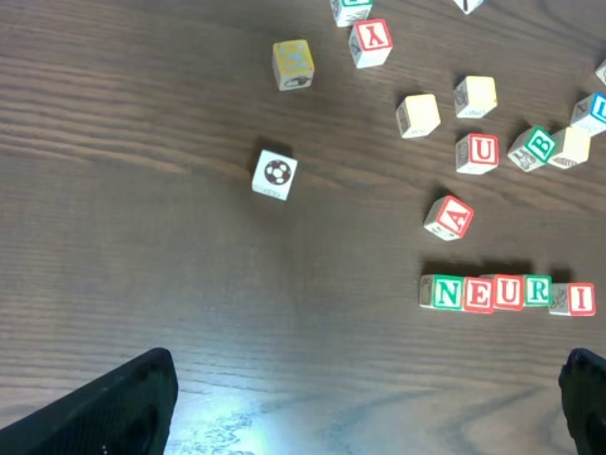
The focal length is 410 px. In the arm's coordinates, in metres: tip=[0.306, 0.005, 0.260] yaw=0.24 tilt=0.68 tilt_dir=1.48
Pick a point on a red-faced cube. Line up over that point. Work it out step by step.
Red-faced cube: pixel (479, 145)
Spot straight below the gripper: (283, 321)
Error right in the picture ≈ 0.172 m
Error up in the picture ≈ 0.164 m
Picture right, in the arm's axes = (cos(yaw), sin(yaw)) = (cos(0.24), sin(0.24)) = (0.971, 0.238)
Picture up, in the arm's axes = (-sin(yaw), cos(yaw)) = (-0.238, 0.971)
Move = error right × picture right + error up × picture up = 0.172 × (0.971, 0.238) + 0.164 × (-0.238, 0.971) = (0.128, 0.200) m
New position = tip + move = (0.306, 0.005) + (0.128, 0.200) = (0.434, 0.205) m
Distance to move = √(0.128² + 0.200²) = 0.237 m
Already lined up (within 0.02 m)? 0.237 ≥ 0.02, so no
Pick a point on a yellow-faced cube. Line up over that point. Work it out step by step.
Yellow-faced cube: pixel (417, 113)
Spot straight below the gripper: (283, 321)
Error right in the picture ≈ 0.109 m
Error up in the picture ≈ 0.188 m
Picture right, in the arm's axes = (cos(yaw), sin(yaw)) = (cos(0.24), sin(0.24)) = (0.971, 0.238)
Picture up, in the arm's axes = (-sin(yaw), cos(yaw)) = (-0.238, 0.971)
Move = error right × picture right + error up × picture up = 0.109 × (0.971, 0.238) + 0.188 × (-0.238, 0.971) = (0.061, 0.208) m
New position = tip + move = (0.306, 0.005) + (0.061, 0.208) = (0.367, 0.213) m
Distance to move = √(0.061² + 0.208²) = 0.217 m
Already lined up (within 0.02 m)? 0.217 ≥ 0.02, so no
